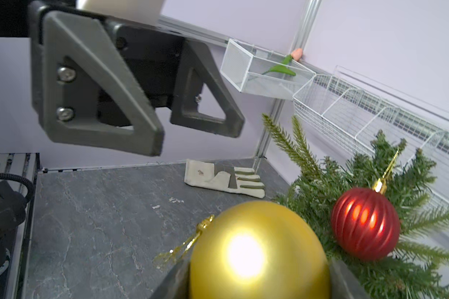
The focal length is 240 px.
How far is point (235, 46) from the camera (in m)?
0.713
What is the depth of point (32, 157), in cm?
61.6
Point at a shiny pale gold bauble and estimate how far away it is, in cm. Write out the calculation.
Location: (259, 293)
Edge pixels: (190, 281), (329, 281)
Apparent span = 329 - 190 = 139 px
Real span ~ 4.8 cm
Distance from the camera = focal length * real span / apparent span = 240 * 4.8 / 139 = 8.3 cm
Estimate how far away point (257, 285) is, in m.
0.076
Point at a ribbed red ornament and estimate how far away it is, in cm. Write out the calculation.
Location: (366, 224)
Edge pixels: (350, 254), (381, 194)
Apparent span = sqrt((381 - 350)**2 + (254 - 194)**2) = 68 px
Real span ~ 5.5 cm
Distance from the camera = focal length * real span / apparent span = 240 * 5.5 / 68 = 19.4 cm
